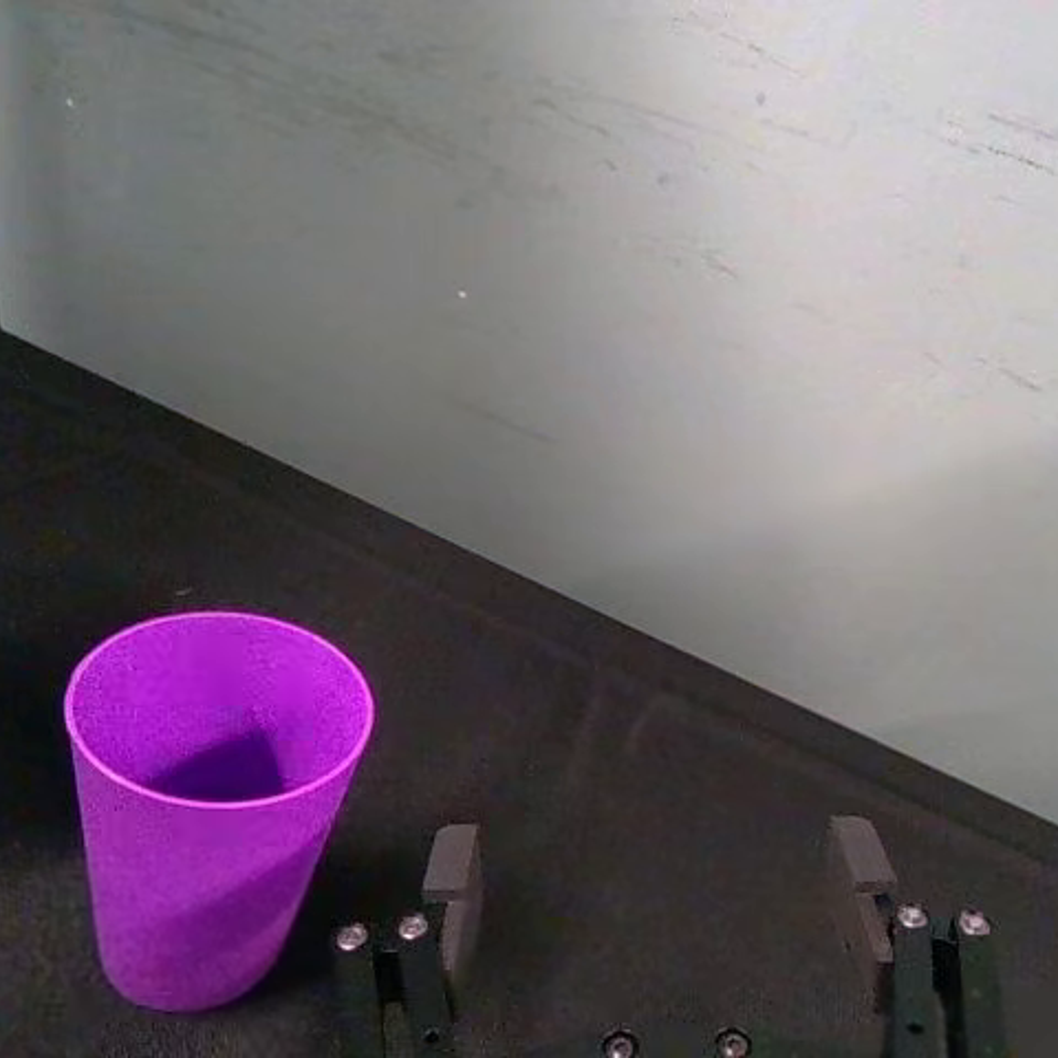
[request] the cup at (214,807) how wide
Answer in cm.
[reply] About 6 cm
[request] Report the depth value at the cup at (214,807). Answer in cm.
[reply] About 17 cm
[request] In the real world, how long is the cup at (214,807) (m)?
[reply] About 0.10 m
